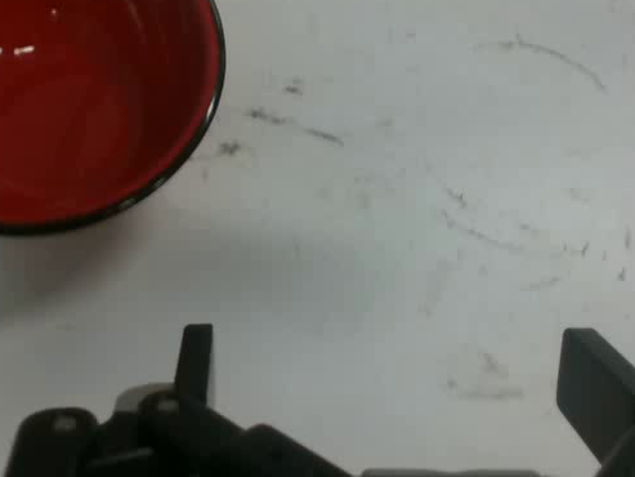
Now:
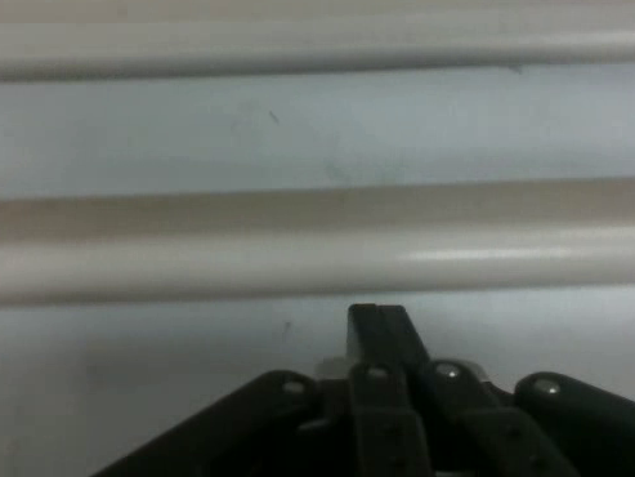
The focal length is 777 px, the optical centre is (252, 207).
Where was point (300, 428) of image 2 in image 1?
moved
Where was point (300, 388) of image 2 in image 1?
on the gripper
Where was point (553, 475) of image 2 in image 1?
on the gripper
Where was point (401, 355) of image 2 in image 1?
on the gripper
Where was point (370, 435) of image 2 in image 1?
on the gripper
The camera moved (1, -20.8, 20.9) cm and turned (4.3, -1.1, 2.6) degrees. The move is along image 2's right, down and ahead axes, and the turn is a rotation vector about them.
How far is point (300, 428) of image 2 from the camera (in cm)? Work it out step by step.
Match in image 1: it moved, so can't triangulate
Depth by eye ~ 12.6 cm
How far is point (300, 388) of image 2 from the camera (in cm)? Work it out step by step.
Match in image 1: it moves with the camera, so can't triangulate
Depth by eye ~ 13.1 cm
